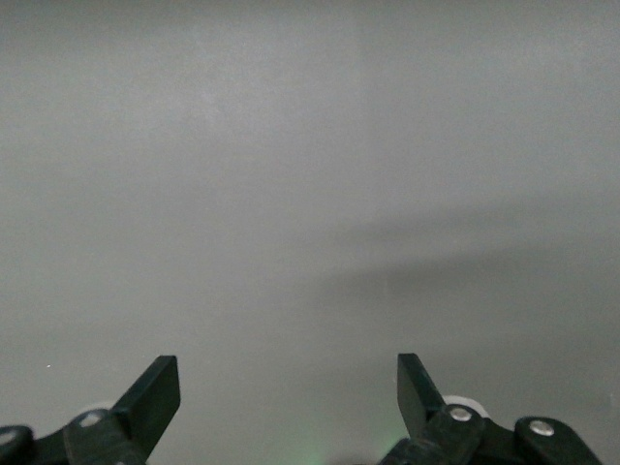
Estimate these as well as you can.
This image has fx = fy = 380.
Depth reading at point (129, 115)? (Unit: m) No need to be exact. -> About 0.52m.
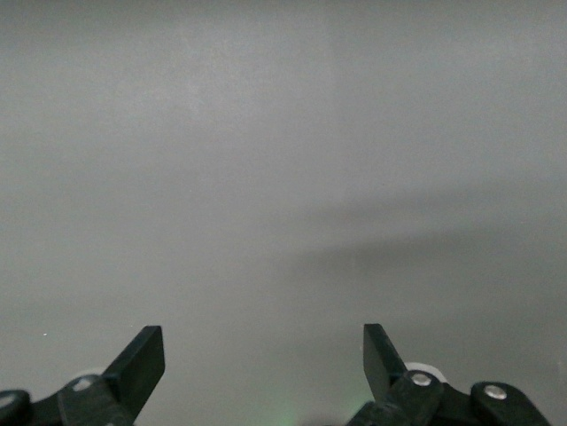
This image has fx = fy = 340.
Depth reading at point (216, 406)? (Unit: m) No need to be exact. -> About 0.64m.
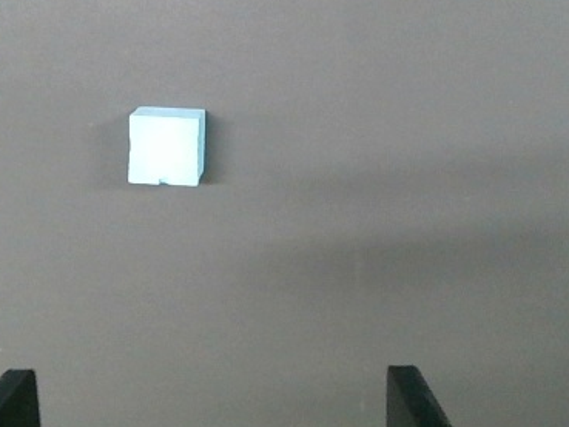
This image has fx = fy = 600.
Depth reading at point (336, 424)? (Unit: m) No need to be exact. -> About 0.66m.
